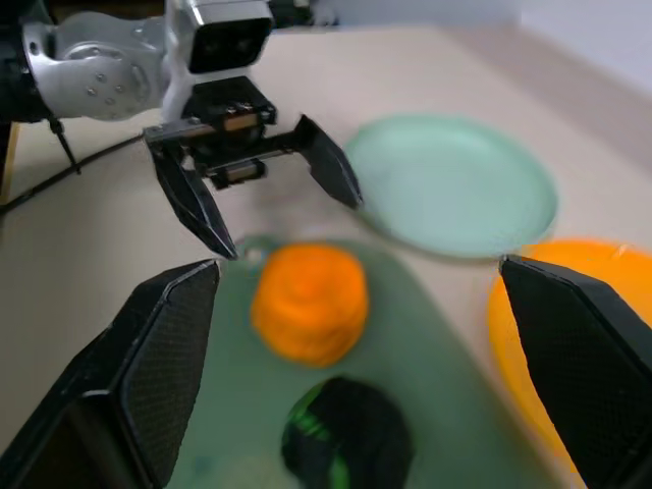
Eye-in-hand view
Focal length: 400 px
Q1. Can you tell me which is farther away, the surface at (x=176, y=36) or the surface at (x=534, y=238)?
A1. surface at (x=534, y=238)

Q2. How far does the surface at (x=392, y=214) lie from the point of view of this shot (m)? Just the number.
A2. 0.346

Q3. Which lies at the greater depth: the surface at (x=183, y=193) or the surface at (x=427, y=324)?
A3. surface at (x=427, y=324)

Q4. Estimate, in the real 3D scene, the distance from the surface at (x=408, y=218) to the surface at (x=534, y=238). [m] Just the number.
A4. 0.106

